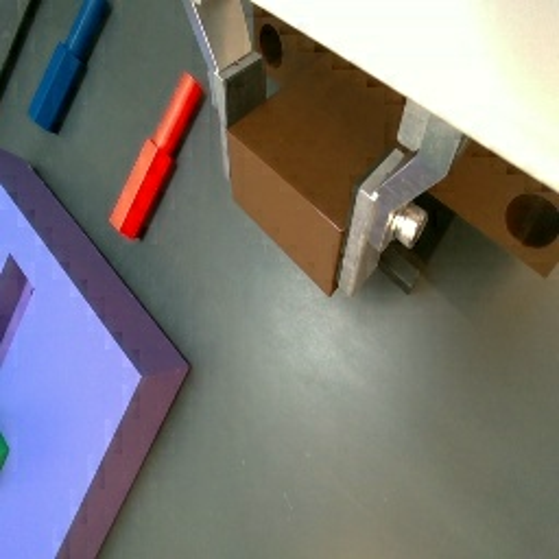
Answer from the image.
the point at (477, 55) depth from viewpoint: 6 cm
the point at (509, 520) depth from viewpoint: 18 cm
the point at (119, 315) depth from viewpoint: 23 cm
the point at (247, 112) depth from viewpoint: 16 cm
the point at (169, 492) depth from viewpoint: 25 cm
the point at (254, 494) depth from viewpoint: 22 cm
